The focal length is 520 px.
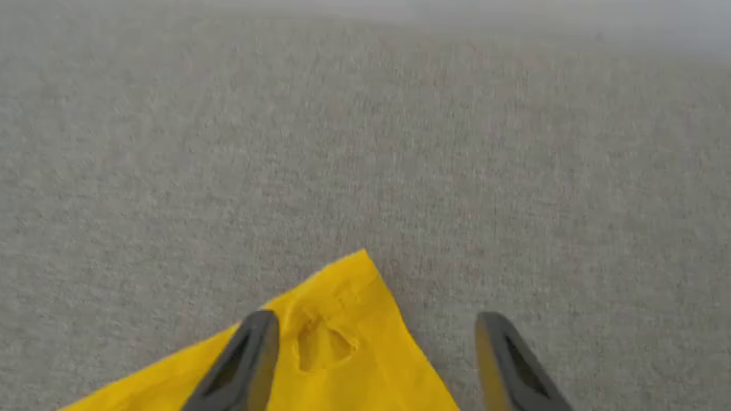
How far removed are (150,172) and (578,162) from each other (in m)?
0.19

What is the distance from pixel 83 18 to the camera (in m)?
0.28

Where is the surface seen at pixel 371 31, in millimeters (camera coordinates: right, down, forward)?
(3, -92, 286)

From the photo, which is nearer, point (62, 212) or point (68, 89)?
point (62, 212)

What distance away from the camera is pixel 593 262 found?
209 millimetres

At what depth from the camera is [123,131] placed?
238 millimetres

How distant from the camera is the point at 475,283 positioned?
203 millimetres

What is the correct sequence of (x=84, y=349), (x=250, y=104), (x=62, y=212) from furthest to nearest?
1. (x=250, y=104)
2. (x=62, y=212)
3. (x=84, y=349)

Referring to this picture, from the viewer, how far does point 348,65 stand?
0.881ft

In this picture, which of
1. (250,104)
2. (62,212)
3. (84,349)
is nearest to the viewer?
(84,349)

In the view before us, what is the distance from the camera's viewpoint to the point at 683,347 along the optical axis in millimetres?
192

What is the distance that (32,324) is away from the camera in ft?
0.62

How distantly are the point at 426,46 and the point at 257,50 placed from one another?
88 mm

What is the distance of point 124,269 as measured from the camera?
20.1cm

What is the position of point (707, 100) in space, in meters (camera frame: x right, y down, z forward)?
(0.178, -0.055, 0.267)

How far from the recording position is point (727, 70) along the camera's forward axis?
28.5cm

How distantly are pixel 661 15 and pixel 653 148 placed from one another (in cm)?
16.6

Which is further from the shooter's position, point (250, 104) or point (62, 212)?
point (250, 104)

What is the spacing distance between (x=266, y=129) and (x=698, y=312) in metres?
0.20

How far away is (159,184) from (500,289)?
14.9cm

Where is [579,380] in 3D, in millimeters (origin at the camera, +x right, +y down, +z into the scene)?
(79, 65, 184)

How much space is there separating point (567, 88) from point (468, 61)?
2.07 inches

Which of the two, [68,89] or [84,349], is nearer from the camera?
[84,349]
